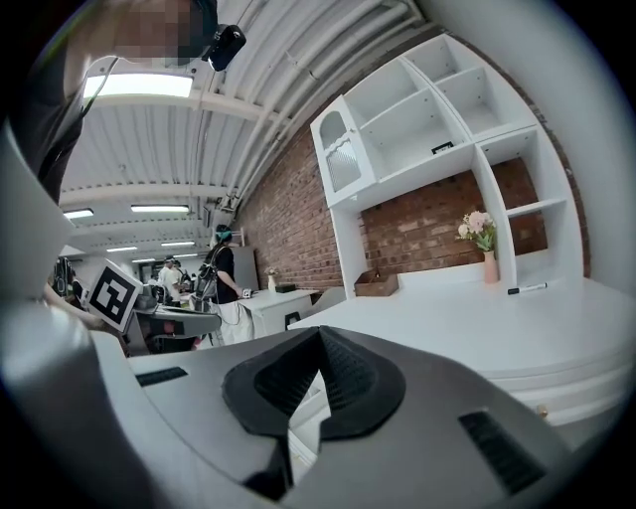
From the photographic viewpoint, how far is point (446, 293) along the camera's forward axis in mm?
491

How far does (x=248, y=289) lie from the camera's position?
4.819ft

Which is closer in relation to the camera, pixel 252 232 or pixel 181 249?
pixel 252 232

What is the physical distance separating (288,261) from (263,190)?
4.154 feet

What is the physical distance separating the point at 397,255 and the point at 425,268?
0.604ft

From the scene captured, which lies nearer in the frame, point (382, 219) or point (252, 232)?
point (382, 219)

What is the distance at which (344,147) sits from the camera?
68.8cm

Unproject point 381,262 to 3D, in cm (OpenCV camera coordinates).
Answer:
(39.5, 6.5, 93.1)

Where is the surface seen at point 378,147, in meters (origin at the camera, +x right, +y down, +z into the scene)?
(0.332, -0.604, 0.727)

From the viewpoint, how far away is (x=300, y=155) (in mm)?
1466

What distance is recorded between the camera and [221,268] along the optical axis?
1405 mm

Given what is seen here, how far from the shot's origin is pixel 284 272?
6.087ft

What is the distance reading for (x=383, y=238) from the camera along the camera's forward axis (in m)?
0.91

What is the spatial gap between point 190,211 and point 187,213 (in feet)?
0.33

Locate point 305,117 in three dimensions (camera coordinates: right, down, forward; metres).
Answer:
(-0.160, -1.490, 1.321)

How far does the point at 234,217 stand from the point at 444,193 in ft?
13.25

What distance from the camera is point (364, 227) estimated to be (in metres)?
1.00

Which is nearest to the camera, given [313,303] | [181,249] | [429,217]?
[429,217]

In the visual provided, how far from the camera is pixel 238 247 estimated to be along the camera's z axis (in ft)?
7.59

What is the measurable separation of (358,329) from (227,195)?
121.18 inches

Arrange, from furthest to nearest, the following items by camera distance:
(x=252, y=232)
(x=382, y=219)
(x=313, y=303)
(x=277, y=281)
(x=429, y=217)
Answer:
(x=252, y=232) → (x=277, y=281) → (x=313, y=303) → (x=382, y=219) → (x=429, y=217)

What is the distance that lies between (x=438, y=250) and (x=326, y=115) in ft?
3.38

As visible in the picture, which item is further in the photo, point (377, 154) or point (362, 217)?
point (362, 217)
